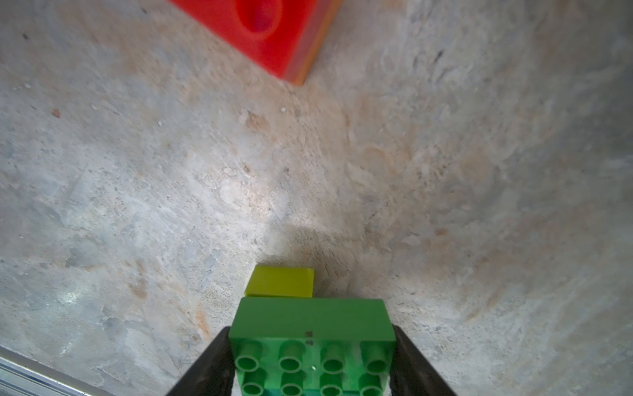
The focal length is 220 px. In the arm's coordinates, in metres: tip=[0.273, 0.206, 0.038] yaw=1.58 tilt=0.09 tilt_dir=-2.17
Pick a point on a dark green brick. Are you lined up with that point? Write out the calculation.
Dark green brick: pixel (311, 319)
Where the gripper would land: (308, 336)
Error right in the picture ~ 0.002 m
Error up in the picture ~ 0.016 m
Picture right, in the arm's axes = (cos(yaw), sin(yaw)) = (cos(1.58), sin(1.58)) = (-0.009, 1.000)
Picture up, in the arm's axes = (-sin(yaw), cos(yaw)) = (-1.000, -0.009)
Move = error right * picture right + error up * picture up = 0.002 * (-0.009, 1.000) + 0.016 * (-1.000, -0.009) = (-0.016, 0.002) m
Target = tip + move = (0.273, 0.206) + (-0.016, 0.002) = (0.257, 0.208) m
Length of the move = sqrt((-0.016)**2 + 0.002**2) = 0.016 m
Lined up (within 0.02 m)? 0.016 < 0.02, so yes
